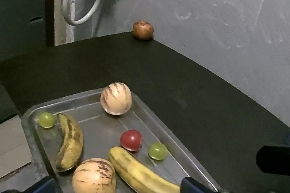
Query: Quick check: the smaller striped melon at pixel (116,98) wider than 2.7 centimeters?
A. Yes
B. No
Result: A.
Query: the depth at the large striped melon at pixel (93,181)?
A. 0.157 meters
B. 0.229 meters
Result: B.
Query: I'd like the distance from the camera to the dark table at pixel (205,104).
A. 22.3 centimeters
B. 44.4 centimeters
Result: B.
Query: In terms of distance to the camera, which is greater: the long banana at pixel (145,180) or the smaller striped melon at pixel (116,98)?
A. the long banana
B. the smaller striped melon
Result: B.
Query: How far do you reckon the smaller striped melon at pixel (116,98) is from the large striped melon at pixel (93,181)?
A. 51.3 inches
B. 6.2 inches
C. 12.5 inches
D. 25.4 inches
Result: B.
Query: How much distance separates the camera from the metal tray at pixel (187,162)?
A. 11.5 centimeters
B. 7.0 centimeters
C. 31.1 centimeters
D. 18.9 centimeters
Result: C.
